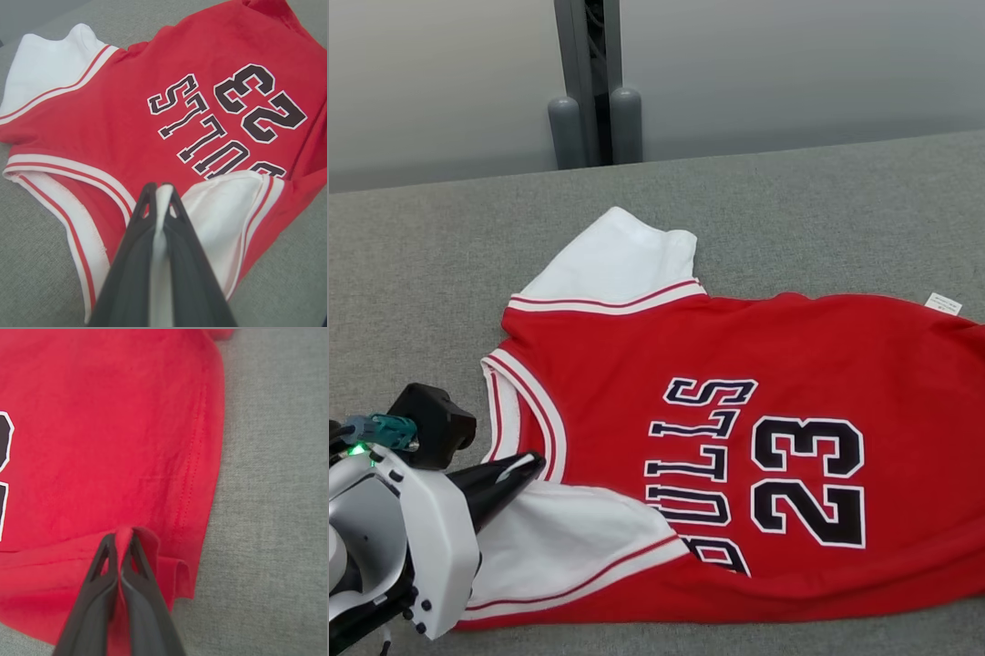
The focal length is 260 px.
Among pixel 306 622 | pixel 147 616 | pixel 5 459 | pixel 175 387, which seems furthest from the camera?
pixel 5 459

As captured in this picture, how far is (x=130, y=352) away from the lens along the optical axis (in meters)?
0.151

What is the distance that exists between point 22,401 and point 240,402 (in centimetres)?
13.7

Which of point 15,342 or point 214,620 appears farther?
point 15,342

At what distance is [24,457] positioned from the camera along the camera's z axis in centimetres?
16.3

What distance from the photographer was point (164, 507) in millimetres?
139

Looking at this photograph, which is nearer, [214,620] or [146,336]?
[214,620]

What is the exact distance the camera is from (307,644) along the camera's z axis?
0.121 meters

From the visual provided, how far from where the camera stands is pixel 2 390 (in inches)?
6.93

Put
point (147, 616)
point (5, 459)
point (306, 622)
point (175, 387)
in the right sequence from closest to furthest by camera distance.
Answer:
point (147, 616)
point (306, 622)
point (175, 387)
point (5, 459)

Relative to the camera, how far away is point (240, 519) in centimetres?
13.7

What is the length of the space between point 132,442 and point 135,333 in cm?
6.3

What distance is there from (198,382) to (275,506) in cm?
7.3

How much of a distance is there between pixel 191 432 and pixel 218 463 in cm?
2.2

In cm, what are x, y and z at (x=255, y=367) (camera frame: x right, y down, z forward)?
(4.7, -6.5, 15.3)

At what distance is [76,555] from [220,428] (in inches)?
3.91

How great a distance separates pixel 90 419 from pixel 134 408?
0.097 ft

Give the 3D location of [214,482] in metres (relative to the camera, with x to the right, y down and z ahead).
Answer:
(0.025, -0.005, 0.140)

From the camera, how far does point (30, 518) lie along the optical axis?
157 mm

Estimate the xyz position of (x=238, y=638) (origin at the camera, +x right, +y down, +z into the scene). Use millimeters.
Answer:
(36, 70, 127)

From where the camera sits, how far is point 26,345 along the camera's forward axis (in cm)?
18.2

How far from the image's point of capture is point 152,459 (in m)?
0.141
